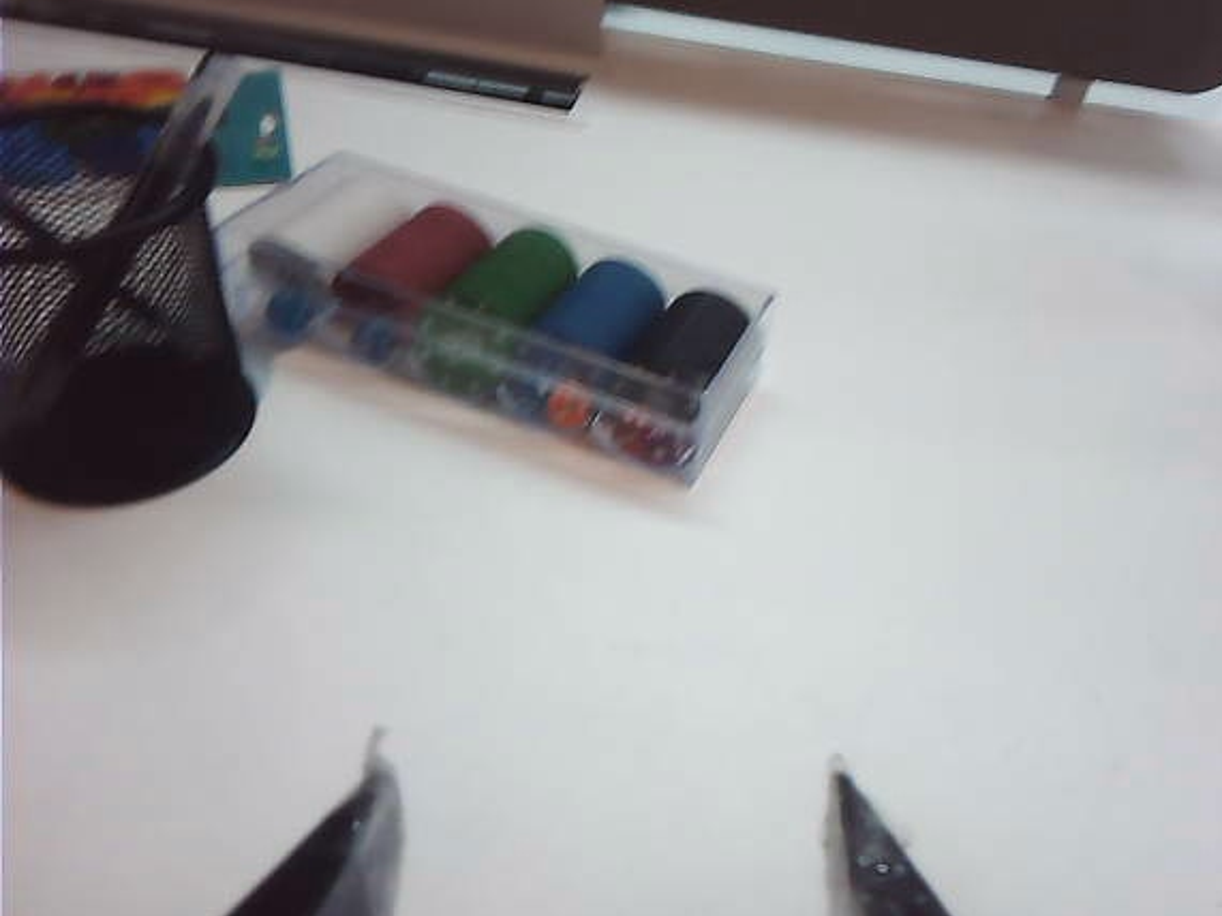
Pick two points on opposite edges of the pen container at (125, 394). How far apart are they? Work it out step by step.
Physical size ≈ 12.7 cm
Edge pixels: (127, 110), (127, 499)
Size in the image = 499 - 110 = 389 px
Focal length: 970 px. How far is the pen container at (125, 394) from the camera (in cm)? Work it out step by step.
Depth = focal length * physical size / size in the image = 970 * 12.7 / 389 = 31.7 cm
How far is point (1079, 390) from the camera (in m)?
0.424
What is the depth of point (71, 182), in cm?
32.4
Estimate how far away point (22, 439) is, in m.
0.307
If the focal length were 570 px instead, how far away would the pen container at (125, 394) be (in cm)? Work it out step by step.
Depth = focal length * physical size / size in the image = 570 * 12.7 / 389 = 18.6 cm
